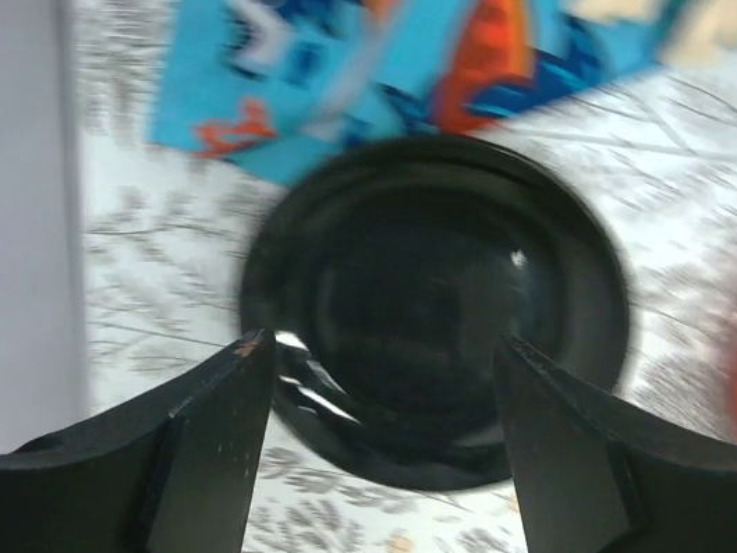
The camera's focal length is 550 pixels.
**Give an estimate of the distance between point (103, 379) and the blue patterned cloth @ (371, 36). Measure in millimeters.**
202mm

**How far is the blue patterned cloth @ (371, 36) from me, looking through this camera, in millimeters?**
177mm

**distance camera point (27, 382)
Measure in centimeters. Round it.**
27cm

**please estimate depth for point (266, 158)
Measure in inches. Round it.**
8in

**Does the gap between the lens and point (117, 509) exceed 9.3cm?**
no

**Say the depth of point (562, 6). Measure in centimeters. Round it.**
17cm

